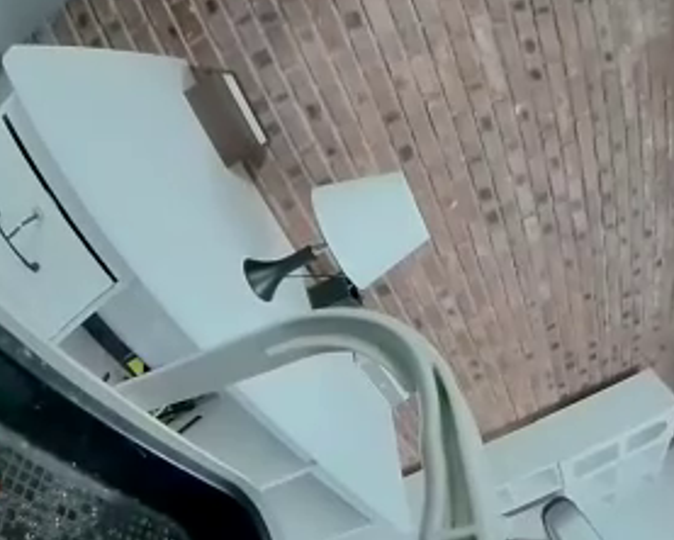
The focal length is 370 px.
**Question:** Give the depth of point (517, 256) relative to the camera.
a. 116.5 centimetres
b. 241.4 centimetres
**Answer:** a

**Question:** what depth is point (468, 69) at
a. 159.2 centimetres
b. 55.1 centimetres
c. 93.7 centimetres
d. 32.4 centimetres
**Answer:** c

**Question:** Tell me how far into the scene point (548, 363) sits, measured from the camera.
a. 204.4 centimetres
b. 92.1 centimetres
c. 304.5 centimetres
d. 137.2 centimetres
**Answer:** d

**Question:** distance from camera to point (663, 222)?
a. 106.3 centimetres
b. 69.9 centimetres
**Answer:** a

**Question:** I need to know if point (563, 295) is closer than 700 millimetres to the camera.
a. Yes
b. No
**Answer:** b

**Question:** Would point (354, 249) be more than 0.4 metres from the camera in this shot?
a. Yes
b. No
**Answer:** a

